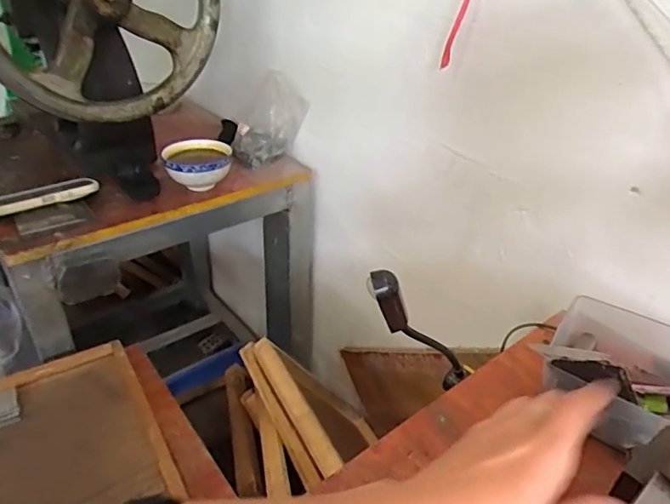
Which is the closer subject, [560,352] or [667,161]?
[560,352]

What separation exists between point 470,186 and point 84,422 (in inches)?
26.35

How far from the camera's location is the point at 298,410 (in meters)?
0.72

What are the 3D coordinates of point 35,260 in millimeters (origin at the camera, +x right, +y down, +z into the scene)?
(-414, 11, 714)

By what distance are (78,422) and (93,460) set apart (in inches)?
2.86

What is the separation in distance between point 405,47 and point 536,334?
0.41 metres

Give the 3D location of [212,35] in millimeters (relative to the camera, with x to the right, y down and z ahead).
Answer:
(-200, -353, 842)

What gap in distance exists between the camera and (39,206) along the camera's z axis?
30.39 inches

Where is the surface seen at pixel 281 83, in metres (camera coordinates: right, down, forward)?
(-0.099, -0.307, 0.943)

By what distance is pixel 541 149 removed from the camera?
60.9cm

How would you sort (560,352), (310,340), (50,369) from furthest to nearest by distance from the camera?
1. (310,340)
2. (50,369)
3. (560,352)

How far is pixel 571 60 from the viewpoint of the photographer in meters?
0.55

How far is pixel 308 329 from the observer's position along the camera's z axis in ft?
3.80

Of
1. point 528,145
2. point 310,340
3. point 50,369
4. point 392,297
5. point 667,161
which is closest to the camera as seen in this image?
point 392,297

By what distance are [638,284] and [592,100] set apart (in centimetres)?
20.2

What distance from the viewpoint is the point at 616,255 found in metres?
0.57

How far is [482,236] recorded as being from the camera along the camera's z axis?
0.72 meters

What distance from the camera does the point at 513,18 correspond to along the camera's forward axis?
57.8cm

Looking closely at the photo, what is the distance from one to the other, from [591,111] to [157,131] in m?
0.83

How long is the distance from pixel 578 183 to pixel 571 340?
17.6 centimetres

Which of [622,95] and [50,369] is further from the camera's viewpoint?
[50,369]

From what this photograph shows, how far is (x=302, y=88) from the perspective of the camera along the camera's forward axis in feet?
3.02

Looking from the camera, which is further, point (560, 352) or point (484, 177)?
point (484, 177)
